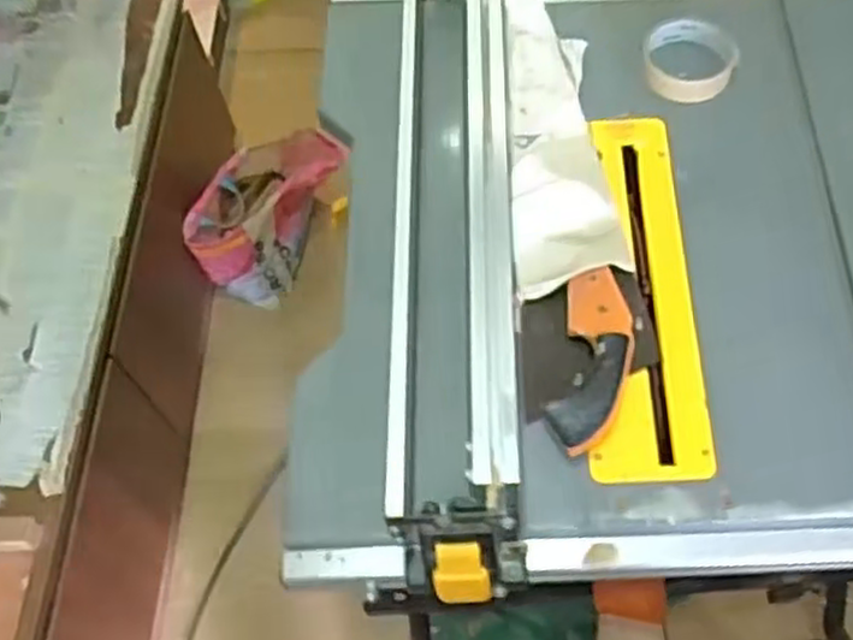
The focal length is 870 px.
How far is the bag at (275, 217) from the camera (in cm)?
167.8
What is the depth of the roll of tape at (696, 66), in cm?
80.2
